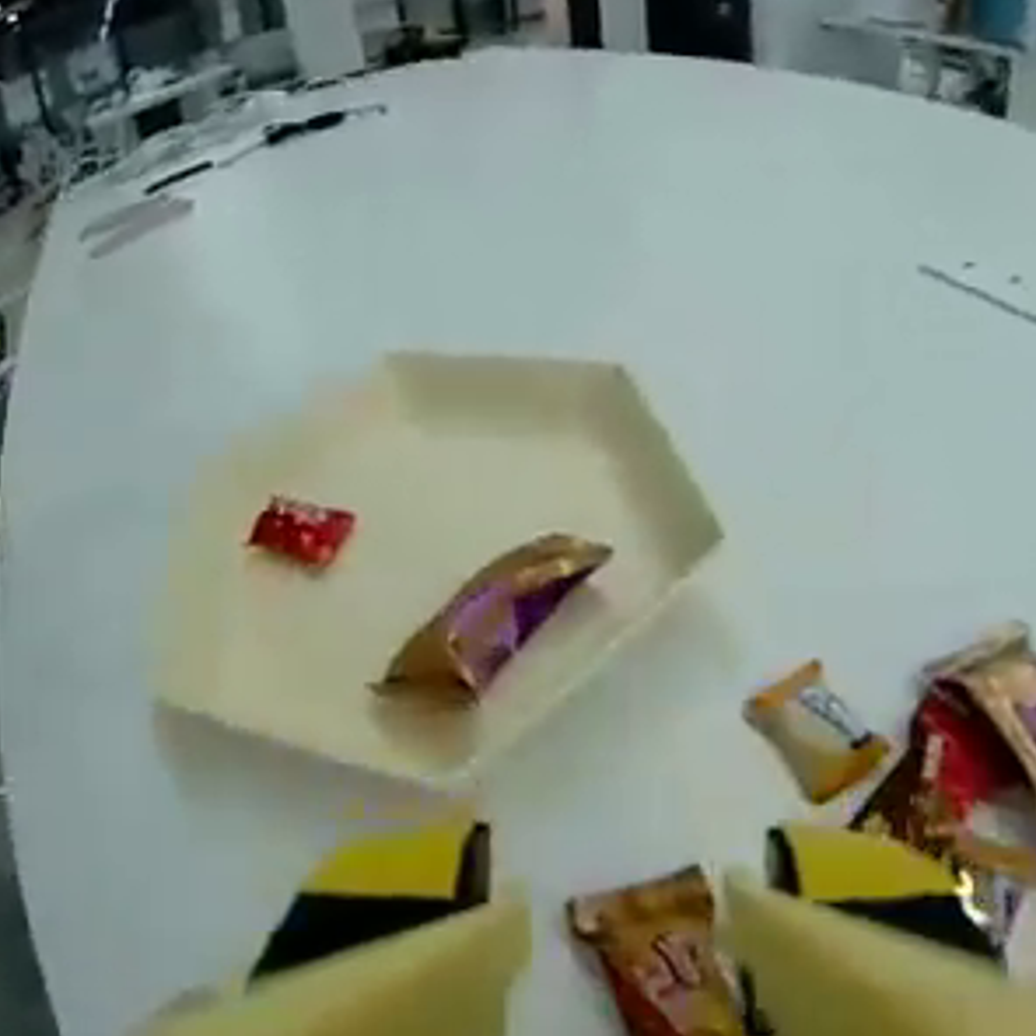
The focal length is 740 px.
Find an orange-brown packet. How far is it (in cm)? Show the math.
Pixel: (495, 614)
Opposite edges: (463, 586), (523, 645)
Apparent size = sqrt((523 - 463)**2 + (645 - 586)**2) = 84 px
Physical size ~ 2.6 cm
Depth = focal length * physical size / apparent size = 740 * 2.6 / 84 = 22.9 cm
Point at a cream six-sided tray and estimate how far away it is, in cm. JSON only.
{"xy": [278, 642], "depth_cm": 24.1}
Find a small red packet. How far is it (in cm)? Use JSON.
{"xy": [295, 533], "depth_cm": 26.8}
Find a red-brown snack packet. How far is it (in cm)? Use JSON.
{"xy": [684, 1020], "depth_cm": 13.7}
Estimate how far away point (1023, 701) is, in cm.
18.9
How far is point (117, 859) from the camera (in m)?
0.178
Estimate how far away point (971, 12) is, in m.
1.847
